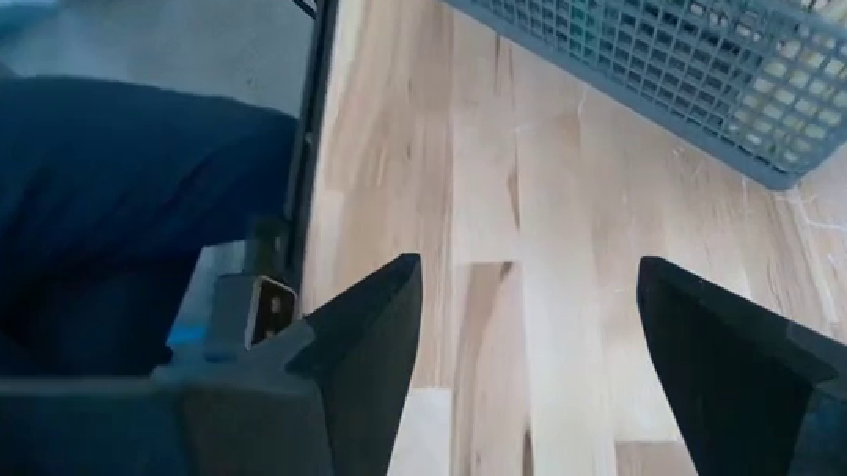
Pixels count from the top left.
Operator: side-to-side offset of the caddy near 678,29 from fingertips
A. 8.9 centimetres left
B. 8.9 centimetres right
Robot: B
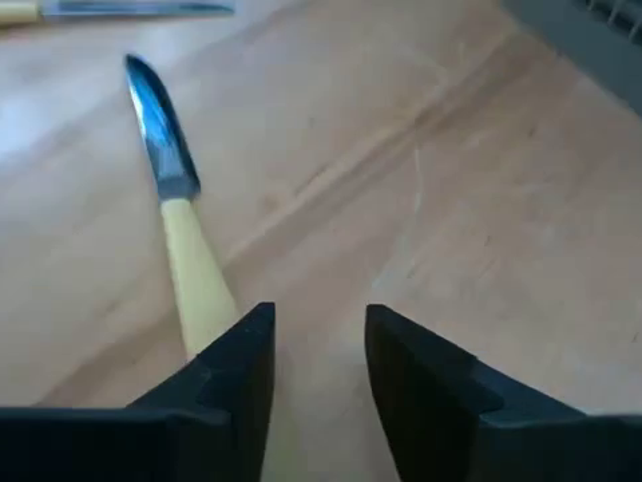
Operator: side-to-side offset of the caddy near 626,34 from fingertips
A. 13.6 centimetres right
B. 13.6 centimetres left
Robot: A
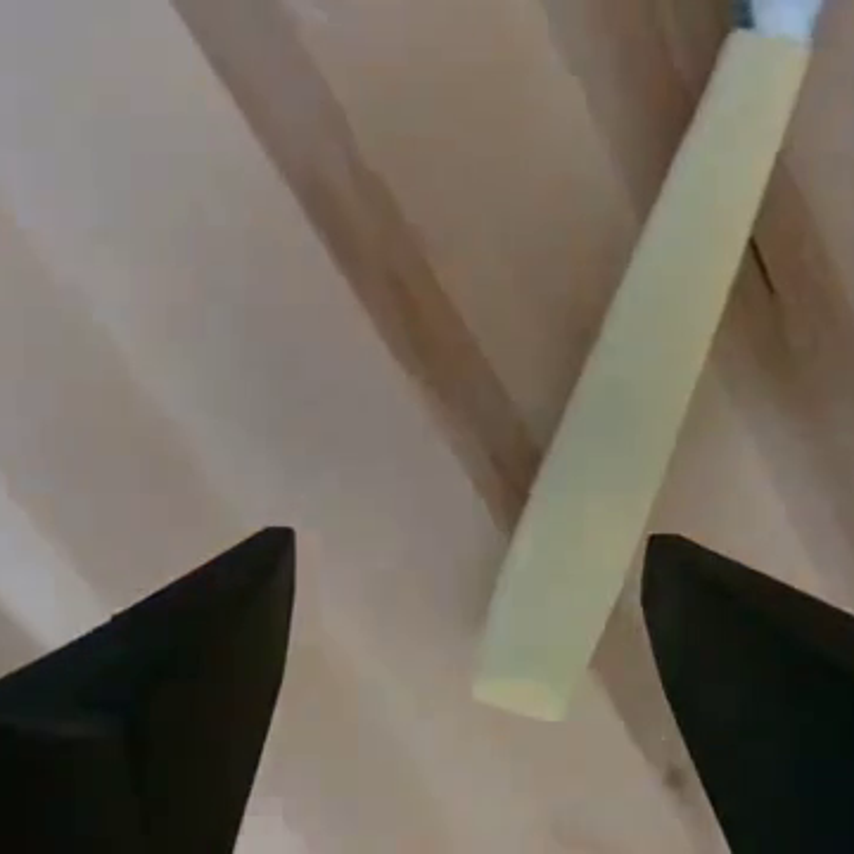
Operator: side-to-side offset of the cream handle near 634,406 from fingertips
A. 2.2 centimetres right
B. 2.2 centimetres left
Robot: A
